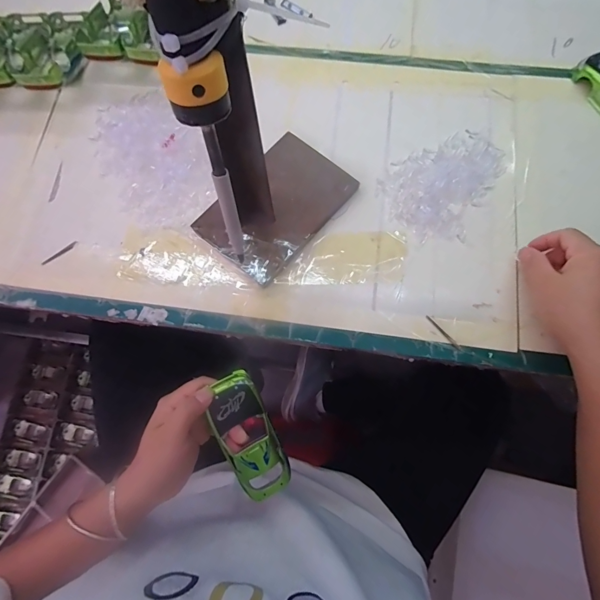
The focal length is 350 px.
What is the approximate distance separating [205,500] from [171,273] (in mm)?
254

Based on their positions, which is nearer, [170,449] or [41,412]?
[170,449]

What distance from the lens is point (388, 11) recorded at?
0.429m

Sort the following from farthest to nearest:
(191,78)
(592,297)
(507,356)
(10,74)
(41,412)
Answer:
(41,412), (10,74), (507,356), (592,297), (191,78)

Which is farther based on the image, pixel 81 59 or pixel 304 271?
pixel 81 59

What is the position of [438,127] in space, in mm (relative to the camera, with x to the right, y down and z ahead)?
(154, -191, 390)

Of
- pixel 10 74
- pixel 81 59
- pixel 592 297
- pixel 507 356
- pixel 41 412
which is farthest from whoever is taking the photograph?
pixel 41 412

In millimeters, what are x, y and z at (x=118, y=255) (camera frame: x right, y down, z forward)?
(-184, -45, 357)

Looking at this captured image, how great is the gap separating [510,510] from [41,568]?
604mm

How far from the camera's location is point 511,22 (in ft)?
1.395

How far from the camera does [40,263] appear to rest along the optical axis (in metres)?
0.358

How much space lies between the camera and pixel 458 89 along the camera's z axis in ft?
1.318

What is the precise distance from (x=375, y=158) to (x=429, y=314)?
0.586ft

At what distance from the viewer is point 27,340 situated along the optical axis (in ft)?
3.608

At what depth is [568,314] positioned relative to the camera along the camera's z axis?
28.5 cm

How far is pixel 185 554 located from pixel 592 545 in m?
0.330

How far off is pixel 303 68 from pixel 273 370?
0.826 meters

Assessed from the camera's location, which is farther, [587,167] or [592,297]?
[587,167]

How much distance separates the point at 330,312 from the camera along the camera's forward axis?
34.1 cm

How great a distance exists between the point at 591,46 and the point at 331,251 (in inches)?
15.56

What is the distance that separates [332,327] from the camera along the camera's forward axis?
0.337m

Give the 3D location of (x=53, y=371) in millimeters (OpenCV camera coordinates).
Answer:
(-752, 219, 1072)

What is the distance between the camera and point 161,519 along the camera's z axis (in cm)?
36.1
